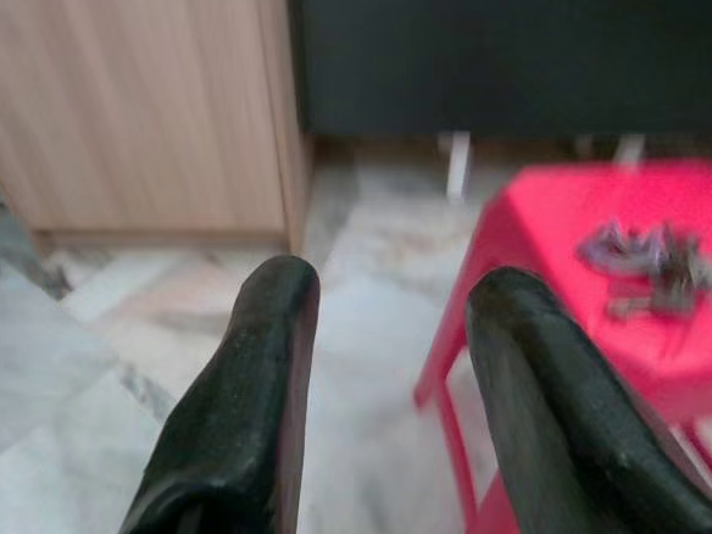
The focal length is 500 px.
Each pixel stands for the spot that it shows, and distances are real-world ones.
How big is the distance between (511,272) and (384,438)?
713mm

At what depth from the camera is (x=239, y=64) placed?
77.5 centimetres

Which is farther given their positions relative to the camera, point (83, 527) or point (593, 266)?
point (83, 527)

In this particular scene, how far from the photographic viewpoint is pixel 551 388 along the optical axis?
6.6 centimetres

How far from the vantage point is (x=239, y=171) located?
2.968ft

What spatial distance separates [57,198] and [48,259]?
0.595 ft

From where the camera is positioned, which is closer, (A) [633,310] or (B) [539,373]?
(B) [539,373]

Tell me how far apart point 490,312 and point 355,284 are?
91.7 centimetres

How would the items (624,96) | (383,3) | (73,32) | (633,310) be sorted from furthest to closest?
(624,96)
(383,3)
(73,32)
(633,310)

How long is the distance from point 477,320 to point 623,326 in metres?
0.303

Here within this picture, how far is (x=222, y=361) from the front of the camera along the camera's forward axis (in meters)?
0.066

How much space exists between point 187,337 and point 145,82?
44.5 cm

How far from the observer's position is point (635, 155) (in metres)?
1.137

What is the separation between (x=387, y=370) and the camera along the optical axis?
2.794 ft

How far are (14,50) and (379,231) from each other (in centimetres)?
74.3

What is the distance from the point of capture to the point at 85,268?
103.6 cm

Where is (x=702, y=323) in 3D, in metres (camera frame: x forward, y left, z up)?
(0.350, -0.248, -0.041)

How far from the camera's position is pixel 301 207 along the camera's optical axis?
1.053 metres

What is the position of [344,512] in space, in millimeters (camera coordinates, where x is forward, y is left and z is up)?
(679, 17, -342)

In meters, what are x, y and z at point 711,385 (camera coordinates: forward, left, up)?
(0.328, -0.239, -0.080)

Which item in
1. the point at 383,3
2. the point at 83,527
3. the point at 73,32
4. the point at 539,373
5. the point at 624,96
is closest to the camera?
the point at 539,373

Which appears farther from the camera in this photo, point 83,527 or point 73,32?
point 73,32

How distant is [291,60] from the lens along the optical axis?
918 millimetres
